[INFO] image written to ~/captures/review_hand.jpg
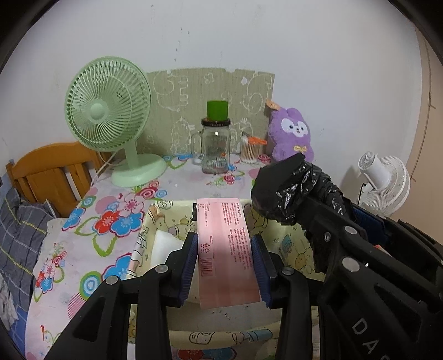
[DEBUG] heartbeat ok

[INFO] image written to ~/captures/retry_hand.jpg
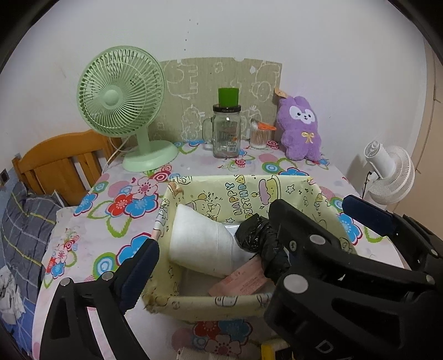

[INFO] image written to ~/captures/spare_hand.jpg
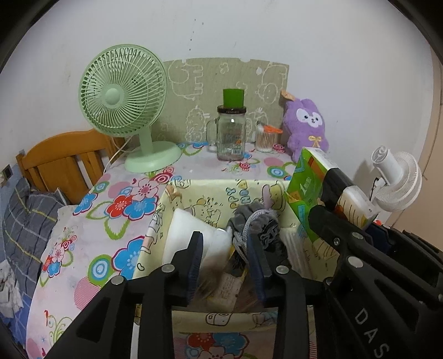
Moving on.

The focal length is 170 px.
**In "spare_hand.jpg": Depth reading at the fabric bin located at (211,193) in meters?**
The depth of the fabric bin located at (211,193) is 0.202m.

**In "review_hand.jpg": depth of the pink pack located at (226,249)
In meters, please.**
The image puts the pink pack located at (226,249) at a depth of 0.113m.

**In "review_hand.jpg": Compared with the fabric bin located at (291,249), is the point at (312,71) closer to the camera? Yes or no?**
No

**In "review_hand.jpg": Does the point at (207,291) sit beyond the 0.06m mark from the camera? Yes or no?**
Yes

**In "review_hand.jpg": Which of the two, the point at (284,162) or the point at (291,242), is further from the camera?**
In terms of distance to the camera, between the point at (284,162) and the point at (291,242) the larger belongs to the point at (291,242).

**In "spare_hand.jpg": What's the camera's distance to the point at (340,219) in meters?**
Along the camera's viewing axis, the point at (340,219) is 0.083m out.

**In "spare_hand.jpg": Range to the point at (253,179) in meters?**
Looking through the camera, the point at (253,179) is about 0.379m away.

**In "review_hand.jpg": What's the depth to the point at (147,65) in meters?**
Along the camera's viewing axis, the point at (147,65) is 0.359m out.

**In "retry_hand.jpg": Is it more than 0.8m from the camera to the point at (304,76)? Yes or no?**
No

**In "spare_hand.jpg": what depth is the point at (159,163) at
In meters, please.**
The camera sees the point at (159,163) at a depth of 0.411m.

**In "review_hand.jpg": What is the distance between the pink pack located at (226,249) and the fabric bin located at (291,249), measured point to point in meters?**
The straight-line distance between the pink pack located at (226,249) and the fabric bin located at (291,249) is 0.138m.

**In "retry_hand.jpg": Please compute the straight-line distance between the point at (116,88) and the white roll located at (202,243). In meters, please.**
The 3D distance between the point at (116,88) and the white roll located at (202,243) comes to 0.320m.

